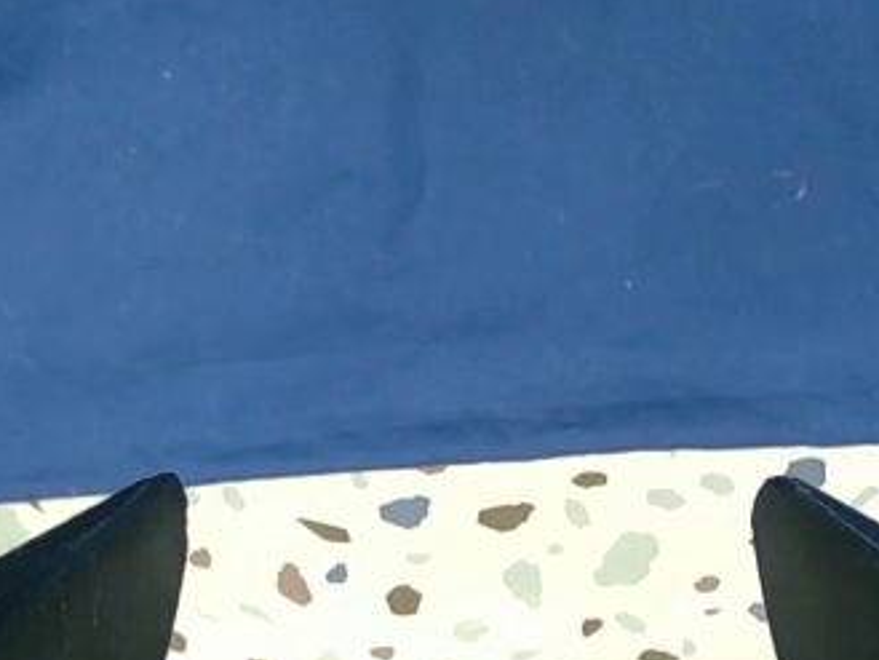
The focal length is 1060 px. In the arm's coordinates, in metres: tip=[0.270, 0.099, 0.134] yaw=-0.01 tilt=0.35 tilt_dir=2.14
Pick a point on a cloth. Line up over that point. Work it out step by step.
Cloth: pixel (116, 97)
Spot straight below the gripper: (570, 185)
Gap right in the image ≈ -0.111 m
Gap up in the image ≈ 0.013 m
Image right, in the arm's axes = (cos(yaw), sin(yaw)) = (cos(-0.01), sin(-0.01)) = (1.000, -0.010)
Image up, in the arm's axes = (-sin(yaw), cos(yaw)) = (0.010, 1.000)
Move = gap right × image right + gap up × image up = -0.111 × (1.000, -0.010) + 0.013 × (0.010, 1.000) = (-0.111, 0.014) m
Target = tip + move = (0.270, 0.099) + (-0.111, 0.014) = (0.159, 0.113) m
Distance to move = √((-0.111)² + 0.014²) = 0.112 m
Lined up before the move (within 0.02 m)? 0.112 ≥ 0.02, so no
